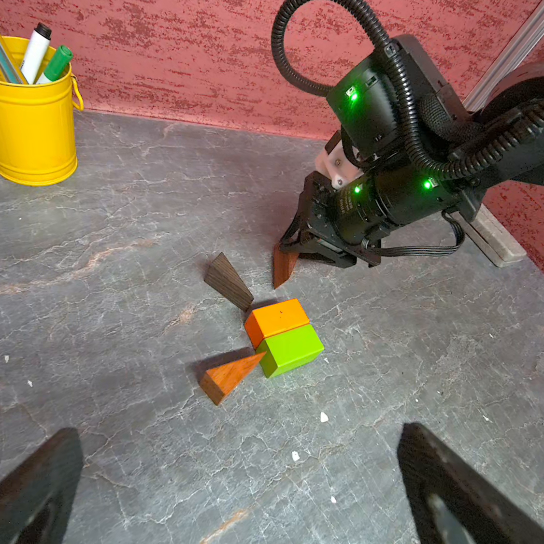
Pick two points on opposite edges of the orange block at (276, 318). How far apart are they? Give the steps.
Real size ≈ 6.6 cm
Edges: (247, 332), (301, 307)
Size in pixels = √((301 - 247)² + (332 - 307)²) = 60 px
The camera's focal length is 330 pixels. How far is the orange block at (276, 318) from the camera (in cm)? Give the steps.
Depth = focal length · real size / size in pixels = 330 · 6.6 / 60 = 36.3 cm
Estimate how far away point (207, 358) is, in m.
0.323
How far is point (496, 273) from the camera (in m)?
0.584
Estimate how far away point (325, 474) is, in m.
0.293
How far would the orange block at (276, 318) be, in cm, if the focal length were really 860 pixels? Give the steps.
Depth = focal length · real size / size in pixels = 860 · 6.6 / 60 = 94.6 cm
